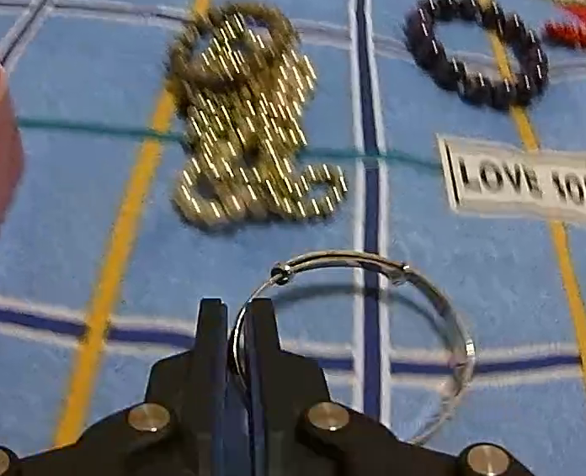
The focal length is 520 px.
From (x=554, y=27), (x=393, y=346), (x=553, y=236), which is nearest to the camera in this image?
(x=393, y=346)

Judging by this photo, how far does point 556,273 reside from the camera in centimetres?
17.5

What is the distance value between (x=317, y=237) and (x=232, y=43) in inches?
3.97

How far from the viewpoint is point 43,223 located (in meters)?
0.154

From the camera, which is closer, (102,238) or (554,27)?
(102,238)

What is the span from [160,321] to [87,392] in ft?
0.095

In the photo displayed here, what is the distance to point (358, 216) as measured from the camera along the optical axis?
0.576ft

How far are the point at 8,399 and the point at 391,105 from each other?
0.178 m

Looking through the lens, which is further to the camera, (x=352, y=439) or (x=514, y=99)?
(x=514, y=99)

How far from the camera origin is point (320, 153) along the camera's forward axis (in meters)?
0.188

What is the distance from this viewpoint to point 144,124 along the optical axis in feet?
0.605

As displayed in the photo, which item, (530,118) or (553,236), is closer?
(553,236)

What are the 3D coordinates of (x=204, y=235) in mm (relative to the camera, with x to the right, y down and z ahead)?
(-28, -1, 162)

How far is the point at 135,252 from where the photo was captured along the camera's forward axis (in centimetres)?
15.4

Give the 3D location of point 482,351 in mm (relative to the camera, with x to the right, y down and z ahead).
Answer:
(60, 37, 154)

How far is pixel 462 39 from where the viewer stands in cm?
25.1

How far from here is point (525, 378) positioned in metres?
0.149

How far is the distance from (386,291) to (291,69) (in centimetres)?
9.7

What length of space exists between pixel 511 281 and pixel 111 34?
0.634 feet

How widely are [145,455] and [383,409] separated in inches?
3.25

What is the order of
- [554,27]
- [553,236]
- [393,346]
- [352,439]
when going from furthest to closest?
[554,27] → [553,236] → [393,346] → [352,439]

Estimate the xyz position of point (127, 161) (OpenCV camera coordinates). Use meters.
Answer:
(-0.058, -0.027, 0.174)

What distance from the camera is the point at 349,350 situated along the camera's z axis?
149 millimetres
